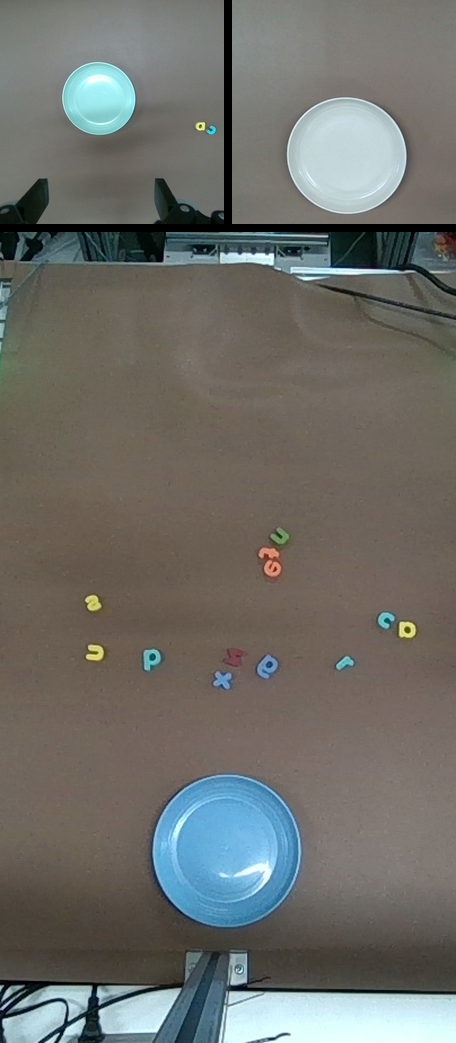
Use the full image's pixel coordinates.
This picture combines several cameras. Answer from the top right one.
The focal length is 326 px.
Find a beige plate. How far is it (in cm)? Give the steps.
Pixel: (347, 155)
Edge pixels: (286, 155), (406, 155)
Size in pixels = 406 − 286 = 120 px
Real size ≈ 20.0 cm
Depth = focal length × real size ÷ size in pixels = 326 × 20.0 ÷ 120 = 54.3 cm
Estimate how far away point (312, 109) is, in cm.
52.9
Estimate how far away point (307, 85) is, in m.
0.544
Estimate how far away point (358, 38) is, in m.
0.529
